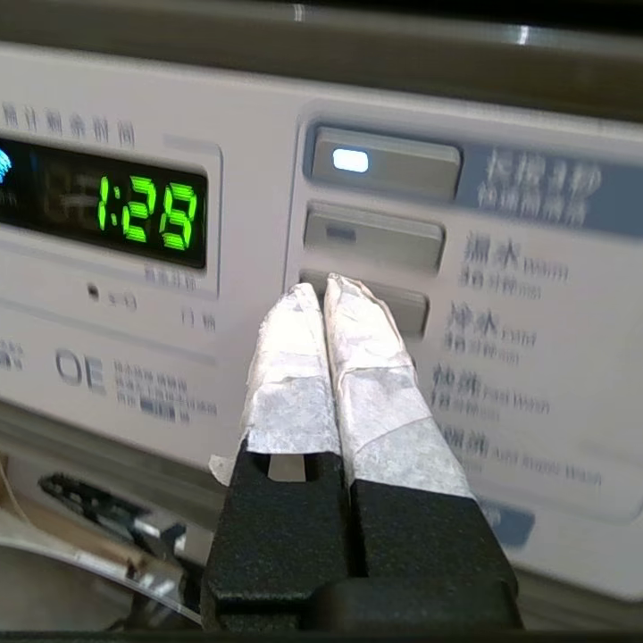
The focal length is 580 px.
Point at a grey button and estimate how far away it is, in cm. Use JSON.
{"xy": [369, 162], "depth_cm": 12.2}
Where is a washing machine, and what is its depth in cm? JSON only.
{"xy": [32, 186], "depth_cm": 15.3}
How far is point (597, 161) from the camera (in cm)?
10.7
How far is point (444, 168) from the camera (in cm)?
11.8
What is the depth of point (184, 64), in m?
0.127
